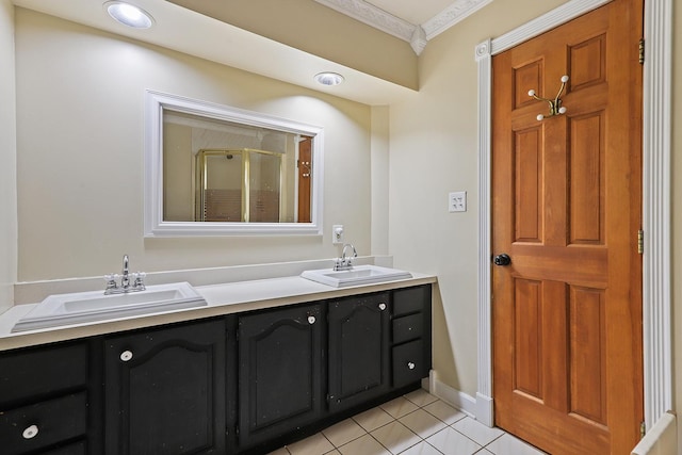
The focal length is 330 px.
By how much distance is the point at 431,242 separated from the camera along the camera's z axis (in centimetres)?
222

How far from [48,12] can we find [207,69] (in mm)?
697

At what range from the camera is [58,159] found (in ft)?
5.02

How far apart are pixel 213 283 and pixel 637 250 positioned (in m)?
2.02

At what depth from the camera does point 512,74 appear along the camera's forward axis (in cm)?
176

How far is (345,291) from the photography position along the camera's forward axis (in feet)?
5.93

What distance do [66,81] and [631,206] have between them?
8.39 feet

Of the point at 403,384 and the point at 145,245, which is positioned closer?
the point at 145,245

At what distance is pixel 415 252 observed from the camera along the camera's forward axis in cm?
235

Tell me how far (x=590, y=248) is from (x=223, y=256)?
1.89 metres

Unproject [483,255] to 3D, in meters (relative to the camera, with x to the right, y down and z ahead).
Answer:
(0.82, 0.16, 1.89)

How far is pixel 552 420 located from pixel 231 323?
162 centimetres

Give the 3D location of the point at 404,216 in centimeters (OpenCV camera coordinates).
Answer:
(47, -8, 243)

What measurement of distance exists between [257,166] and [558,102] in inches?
66.0

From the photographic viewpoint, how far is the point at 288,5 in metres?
1.76

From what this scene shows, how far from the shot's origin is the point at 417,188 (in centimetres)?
232

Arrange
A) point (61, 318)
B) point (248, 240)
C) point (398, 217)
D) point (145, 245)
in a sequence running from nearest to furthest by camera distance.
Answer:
point (61, 318), point (145, 245), point (248, 240), point (398, 217)

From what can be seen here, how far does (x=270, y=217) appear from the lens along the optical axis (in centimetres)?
215

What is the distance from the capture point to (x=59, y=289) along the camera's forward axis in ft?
4.99

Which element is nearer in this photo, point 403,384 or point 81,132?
point 81,132

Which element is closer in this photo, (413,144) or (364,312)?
(364,312)

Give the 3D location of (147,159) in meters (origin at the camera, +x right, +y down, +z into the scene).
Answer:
(-1.02, -0.36, 1.73)

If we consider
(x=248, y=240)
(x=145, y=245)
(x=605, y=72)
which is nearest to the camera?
(x=605, y=72)
